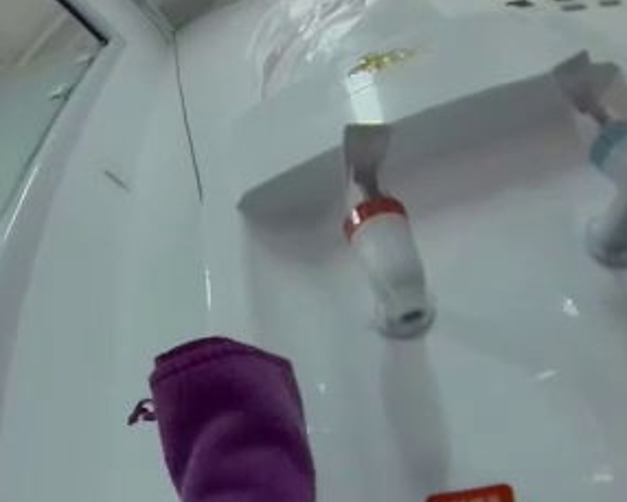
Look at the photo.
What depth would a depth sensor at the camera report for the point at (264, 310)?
Roughly 6.3 in.
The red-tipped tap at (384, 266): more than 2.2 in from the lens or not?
yes
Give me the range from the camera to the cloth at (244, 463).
Depth: 3.2 in.
